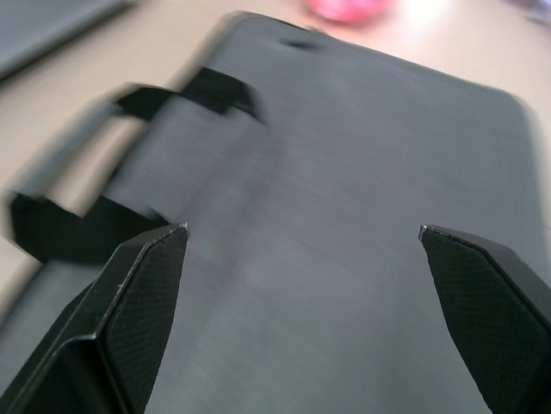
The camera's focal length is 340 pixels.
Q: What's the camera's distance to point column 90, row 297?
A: About 2.5 inches.
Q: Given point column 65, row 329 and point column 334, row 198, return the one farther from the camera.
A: Point column 334, row 198.
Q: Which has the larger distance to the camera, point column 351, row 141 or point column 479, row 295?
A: Point column 351, row 141.
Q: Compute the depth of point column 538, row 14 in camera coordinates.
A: About 18.5 inches.
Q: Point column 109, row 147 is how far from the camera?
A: About 9.1 inches.
